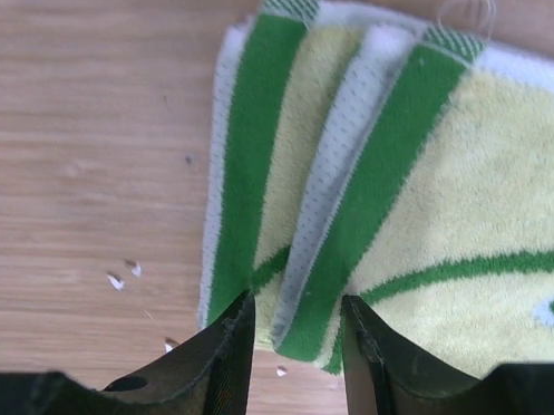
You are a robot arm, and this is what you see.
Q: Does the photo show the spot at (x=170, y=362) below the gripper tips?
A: Yes.
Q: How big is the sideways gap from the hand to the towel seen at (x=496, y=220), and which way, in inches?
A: Roughly 2.5 inches to the right for the towel seen at (x=496, y=220).
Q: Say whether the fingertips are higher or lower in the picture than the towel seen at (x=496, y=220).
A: The fingertips are lower in the picture.
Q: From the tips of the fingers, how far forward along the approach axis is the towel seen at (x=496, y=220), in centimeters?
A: Estimated 1.5 centimeters.
